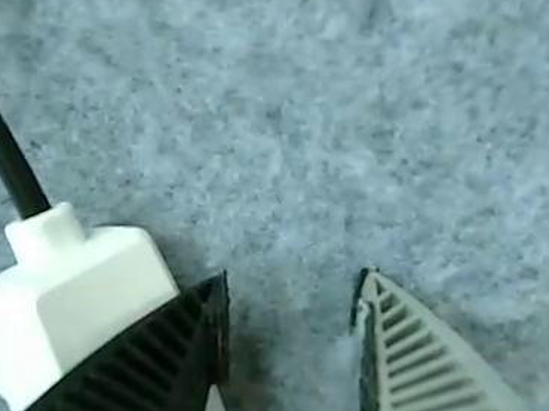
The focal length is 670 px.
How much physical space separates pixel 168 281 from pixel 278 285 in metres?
0.020

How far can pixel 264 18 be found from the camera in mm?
104

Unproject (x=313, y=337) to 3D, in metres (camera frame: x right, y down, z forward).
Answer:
(0.007, 0.025, 0.126)

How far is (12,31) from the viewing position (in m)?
0.111

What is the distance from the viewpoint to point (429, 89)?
10.4 centimetres

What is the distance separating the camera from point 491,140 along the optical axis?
0.106 m

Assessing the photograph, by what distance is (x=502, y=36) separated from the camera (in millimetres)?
100

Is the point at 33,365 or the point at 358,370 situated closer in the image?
the point at 33,365

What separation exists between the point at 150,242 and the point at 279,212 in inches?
0.91

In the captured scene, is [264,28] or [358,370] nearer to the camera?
[264,28]

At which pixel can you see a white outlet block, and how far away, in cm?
(68, 313), 10.4 cm

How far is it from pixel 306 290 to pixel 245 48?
45mm

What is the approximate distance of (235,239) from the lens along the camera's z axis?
0.120 metres

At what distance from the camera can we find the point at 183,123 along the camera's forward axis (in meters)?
0.113

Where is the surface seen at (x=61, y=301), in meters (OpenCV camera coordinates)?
(-0.033, 0.015, 0.103)

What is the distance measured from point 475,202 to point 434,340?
0.078 feet

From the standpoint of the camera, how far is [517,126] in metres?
0.105
